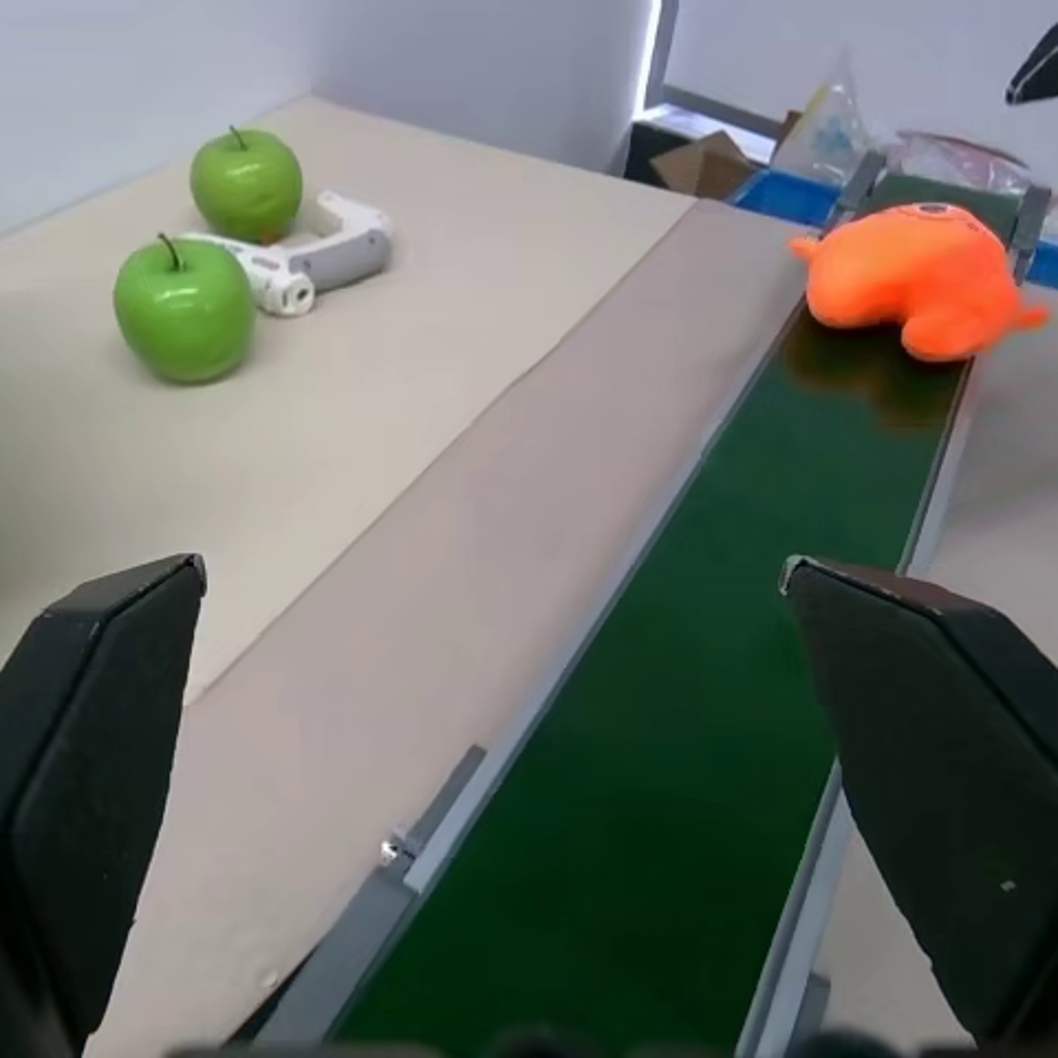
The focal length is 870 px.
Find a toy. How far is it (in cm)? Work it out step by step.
Position in the image: (915, 274)
Endpoints: (892, 208), (945, 362)
Size in the image = sqrt((945 - 892)**2 + (362 - 208)**2) = 163 px
Actual size ~ 7.7 cm
Distance from the camera = focal length * actual size / size in the image = 870 * 7.7 / 163 = 41.1 cm
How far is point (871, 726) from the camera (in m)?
0.085
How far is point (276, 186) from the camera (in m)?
0.566
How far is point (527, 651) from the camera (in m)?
0.355
